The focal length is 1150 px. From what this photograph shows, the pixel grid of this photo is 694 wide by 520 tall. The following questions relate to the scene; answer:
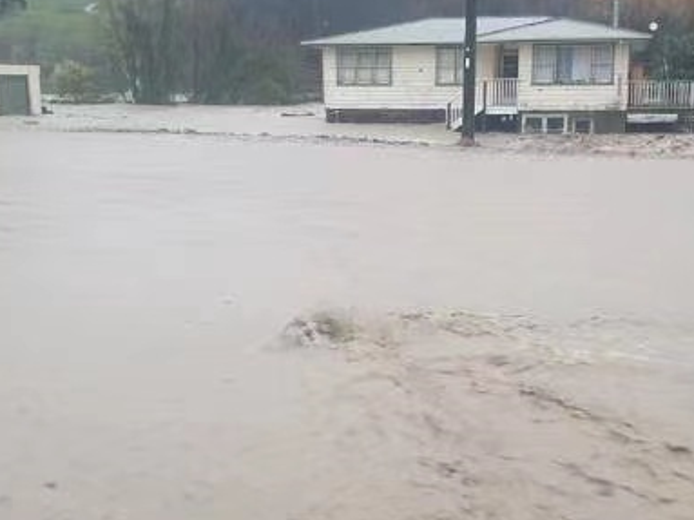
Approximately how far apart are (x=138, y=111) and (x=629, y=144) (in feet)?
84.4

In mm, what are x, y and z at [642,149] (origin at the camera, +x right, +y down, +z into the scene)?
(7261, -2719, 27961)

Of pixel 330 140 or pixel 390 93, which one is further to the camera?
pixel 390 93

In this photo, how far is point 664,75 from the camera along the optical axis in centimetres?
4719

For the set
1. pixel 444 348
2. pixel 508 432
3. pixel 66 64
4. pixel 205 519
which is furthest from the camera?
pixel 66 64

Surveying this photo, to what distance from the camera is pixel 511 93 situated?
36.4m

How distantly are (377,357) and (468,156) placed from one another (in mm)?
19169

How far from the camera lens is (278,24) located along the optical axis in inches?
2693

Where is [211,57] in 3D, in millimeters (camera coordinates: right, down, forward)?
(-6688, -10007, 57053)

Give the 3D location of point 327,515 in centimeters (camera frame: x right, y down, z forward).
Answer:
(-8, 108, 485)

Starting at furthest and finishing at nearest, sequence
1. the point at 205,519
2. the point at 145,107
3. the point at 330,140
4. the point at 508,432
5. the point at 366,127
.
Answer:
the point at 145,107
the point at 366,127
the point at 330,140
the point at 508,432
the point at 205,519

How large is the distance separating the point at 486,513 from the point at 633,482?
2.53ft

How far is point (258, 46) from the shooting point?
195ft

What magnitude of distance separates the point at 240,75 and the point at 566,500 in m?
53.6

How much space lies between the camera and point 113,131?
1377 inches

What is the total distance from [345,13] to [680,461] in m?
73.6

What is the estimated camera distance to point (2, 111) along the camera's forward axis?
140 ft

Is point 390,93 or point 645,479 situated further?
point 390,93

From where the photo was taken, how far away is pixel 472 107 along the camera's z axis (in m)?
31.2

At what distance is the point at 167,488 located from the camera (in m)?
5.16

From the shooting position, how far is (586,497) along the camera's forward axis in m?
4.94

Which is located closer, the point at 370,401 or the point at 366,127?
the point at 370,401

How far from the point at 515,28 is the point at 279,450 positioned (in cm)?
3472
